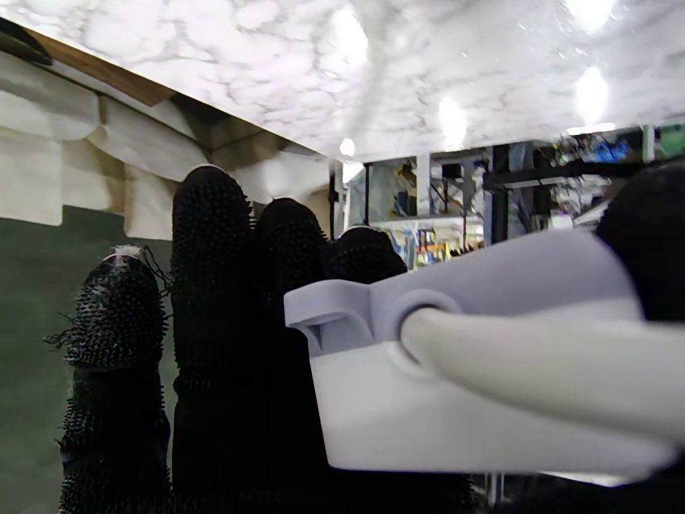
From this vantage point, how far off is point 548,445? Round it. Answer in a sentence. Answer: The camera sees point 548,445 at a depth of 6 cm.
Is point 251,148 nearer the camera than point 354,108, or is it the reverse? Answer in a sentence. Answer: Checking point 251,148 against point 354,108, the one with less depth is point 354,108.
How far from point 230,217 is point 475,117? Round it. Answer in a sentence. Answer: From point 475,117 to point 230,217 it is 60 cm.
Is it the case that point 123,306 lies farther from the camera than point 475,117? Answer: No.
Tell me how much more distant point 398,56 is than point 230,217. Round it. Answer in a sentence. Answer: The difference in camera distance, point 398,56 minus point 230,217, is 33 cm.
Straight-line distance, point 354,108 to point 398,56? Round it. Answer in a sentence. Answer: As the crow flies, point 354,108 to point 398,56 is 15 cm.
